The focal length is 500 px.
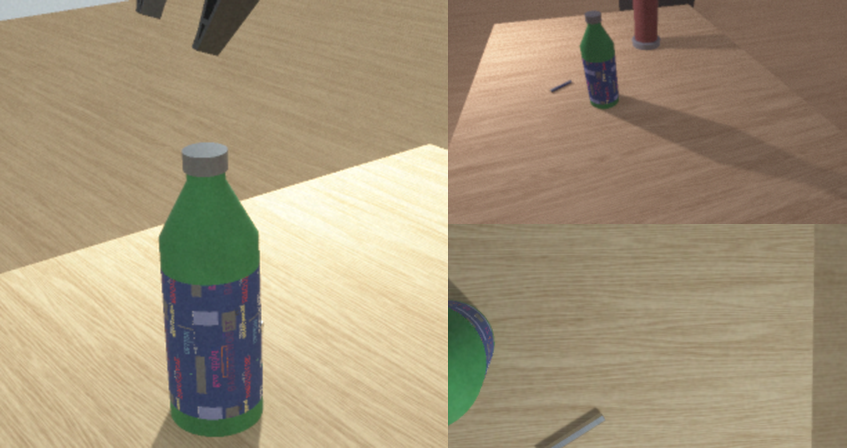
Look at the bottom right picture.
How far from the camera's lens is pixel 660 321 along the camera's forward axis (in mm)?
427

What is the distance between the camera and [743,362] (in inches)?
17.70

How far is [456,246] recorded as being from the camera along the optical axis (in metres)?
0.379

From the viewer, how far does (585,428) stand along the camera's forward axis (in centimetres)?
41.0

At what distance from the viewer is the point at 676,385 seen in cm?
43.5

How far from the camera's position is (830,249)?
3.886 ft

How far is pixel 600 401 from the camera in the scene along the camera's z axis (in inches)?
16.50
